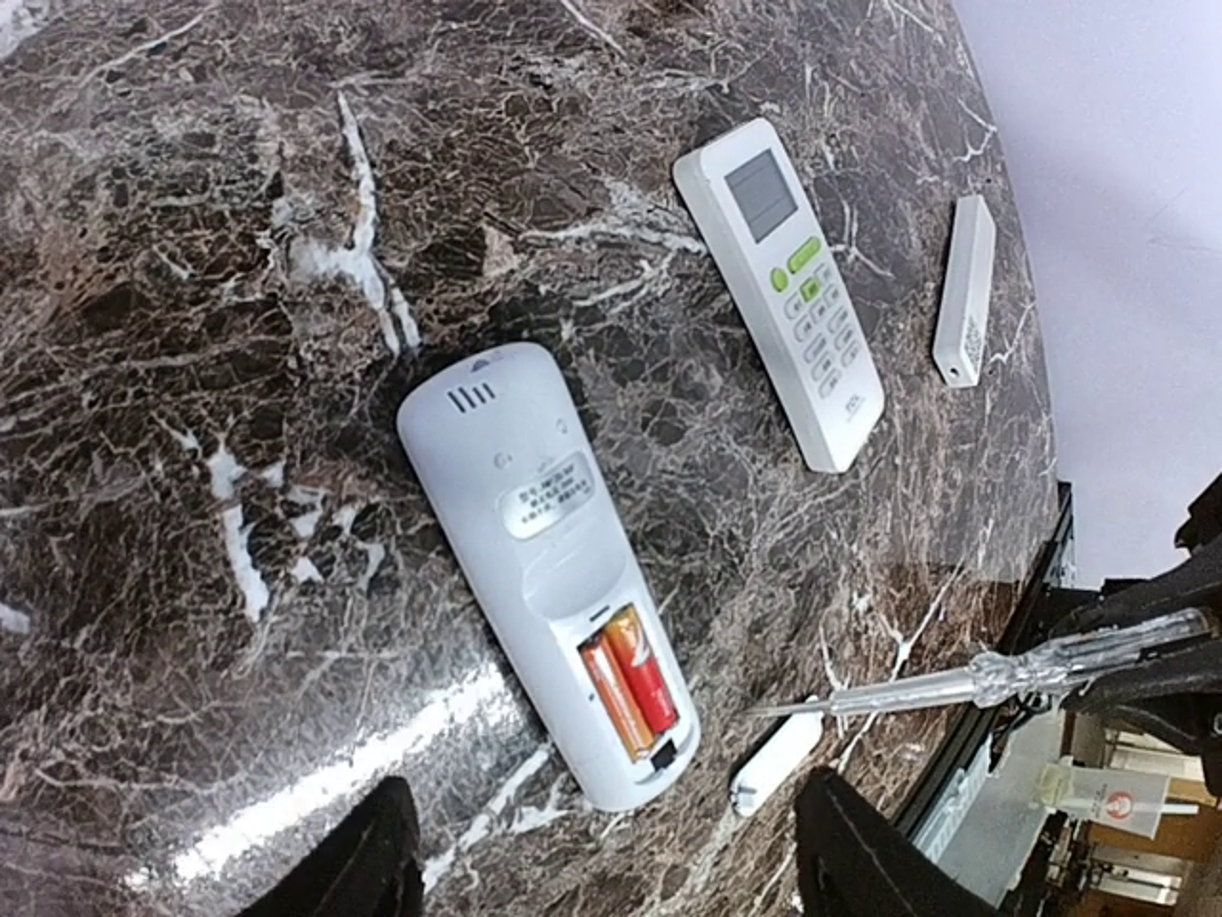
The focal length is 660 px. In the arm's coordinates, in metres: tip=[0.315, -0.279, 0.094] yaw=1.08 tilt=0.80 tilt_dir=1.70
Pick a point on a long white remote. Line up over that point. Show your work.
Long white remote: pixel (739, 186)
Going straight down, the gripper lands at: (403, 682)
Gap right in the picture: about 0.114 m
Gap up in the picture: about 0.150 m
Picture right, in the arm's axes = (cos(yaw), sin(yaw)) = (cos(1.08), sin(1.08)) = (0.471, 0.882)
Picture up, in the arm's axes = (-sin(yaw), cos(yaw)) = (-0.882, 0.471)
Move = gap right * picture right + gap up * picture up = 0.114 * (0.471, 0.882) + 0.150 * (-0.882, 0.471) = (-0.079, 0.171) m
Goal = tip + move = (0.315, -0.279) + (-0.079, 0.171) = (0.236, -0.108) m
Distance to move = sqrt((-0.079)^2 + 0.171^2) = 0.188 m
Lined up before the move (within 0.02 m)? 0.188 >= 0.02, so no
